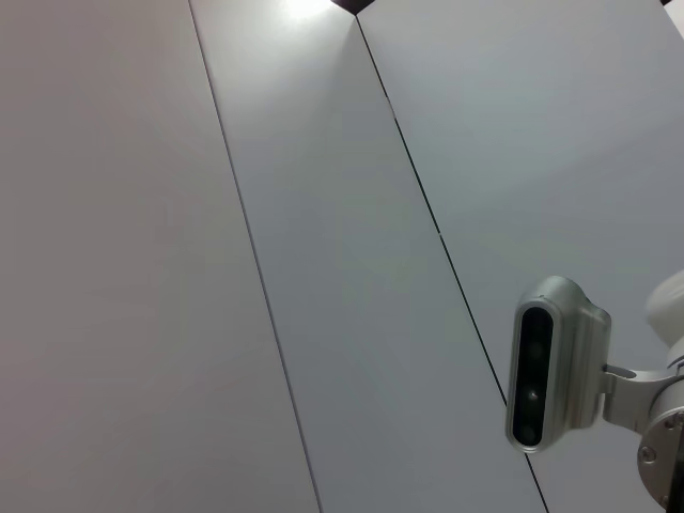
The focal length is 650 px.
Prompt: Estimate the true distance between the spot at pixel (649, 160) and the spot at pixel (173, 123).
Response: As the crow flies, the spot at pixel (649, 160) to the spot at pixel (173, 123) is 55 cm.

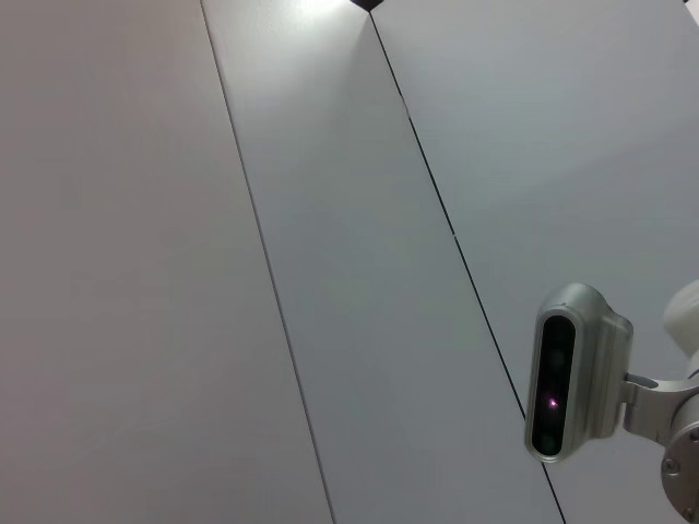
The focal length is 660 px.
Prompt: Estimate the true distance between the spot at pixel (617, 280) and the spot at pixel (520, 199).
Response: As the crow flies, the spot at pixel (617, 280) to the spot at pixel (520, 199) is 17 cm.

